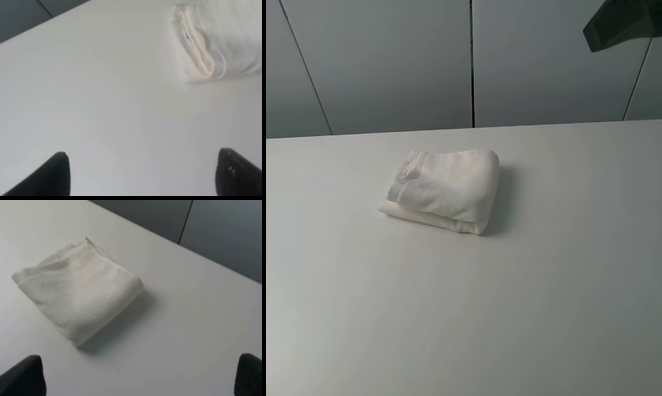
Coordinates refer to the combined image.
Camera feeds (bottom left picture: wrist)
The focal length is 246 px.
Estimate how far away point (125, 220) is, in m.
0.56
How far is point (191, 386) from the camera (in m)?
0.41
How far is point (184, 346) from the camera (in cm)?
44.1
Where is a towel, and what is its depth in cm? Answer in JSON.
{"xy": [77, 292], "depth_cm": 43.2}
